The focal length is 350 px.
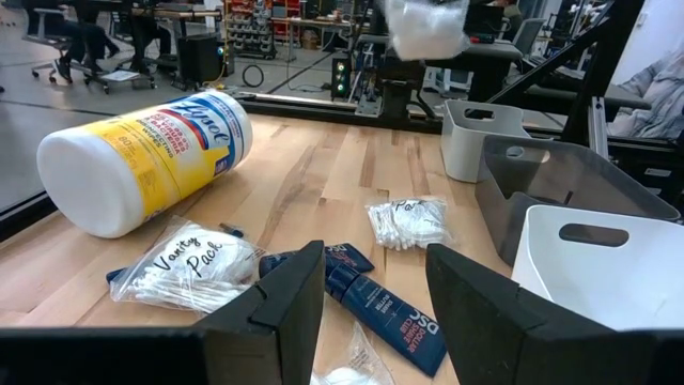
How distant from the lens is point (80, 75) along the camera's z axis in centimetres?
335.6

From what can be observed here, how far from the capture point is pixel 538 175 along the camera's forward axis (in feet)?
1.578

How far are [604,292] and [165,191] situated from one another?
410 millimetres

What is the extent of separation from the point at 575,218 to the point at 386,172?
0.272m

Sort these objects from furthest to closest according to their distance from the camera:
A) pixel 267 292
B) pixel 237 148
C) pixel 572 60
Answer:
pixel 572 60
pixel 237 148
pixel 267 292

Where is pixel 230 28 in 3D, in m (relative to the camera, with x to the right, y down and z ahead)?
(-1.231, -1.797, 3.688)

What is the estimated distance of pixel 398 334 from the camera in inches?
10.05

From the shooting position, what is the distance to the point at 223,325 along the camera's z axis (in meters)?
0.058

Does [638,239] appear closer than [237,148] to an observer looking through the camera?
Yes

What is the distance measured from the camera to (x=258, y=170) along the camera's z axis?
0.491 metres

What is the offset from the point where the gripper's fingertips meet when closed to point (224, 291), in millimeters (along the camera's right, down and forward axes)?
(-102, 54, 155)

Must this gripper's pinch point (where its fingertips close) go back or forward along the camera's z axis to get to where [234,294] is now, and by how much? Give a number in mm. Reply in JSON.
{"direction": "forward", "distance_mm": 157}

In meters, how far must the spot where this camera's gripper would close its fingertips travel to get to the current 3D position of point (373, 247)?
0.260

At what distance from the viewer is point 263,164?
0.507 meters

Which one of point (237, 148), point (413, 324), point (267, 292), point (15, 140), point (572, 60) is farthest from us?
point (15, 140)

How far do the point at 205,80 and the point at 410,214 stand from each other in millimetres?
3475

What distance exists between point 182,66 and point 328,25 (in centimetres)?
150.3

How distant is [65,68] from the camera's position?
10.477 ft

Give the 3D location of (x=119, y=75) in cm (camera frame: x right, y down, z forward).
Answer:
(-214.0, -114.1, 324.5)

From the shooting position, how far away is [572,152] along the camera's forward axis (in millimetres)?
453

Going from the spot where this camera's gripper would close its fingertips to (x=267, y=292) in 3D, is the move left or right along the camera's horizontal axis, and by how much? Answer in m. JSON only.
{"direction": "left", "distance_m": 0.026}

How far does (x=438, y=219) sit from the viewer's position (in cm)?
37.9

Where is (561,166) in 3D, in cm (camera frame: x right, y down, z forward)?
(29.3, -4.0, 46.5)

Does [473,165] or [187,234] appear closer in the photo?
[187,234]

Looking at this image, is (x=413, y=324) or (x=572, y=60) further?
(x=572, y=60)

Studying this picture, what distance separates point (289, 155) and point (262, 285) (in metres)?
0.472

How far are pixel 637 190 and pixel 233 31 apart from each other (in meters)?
4.082
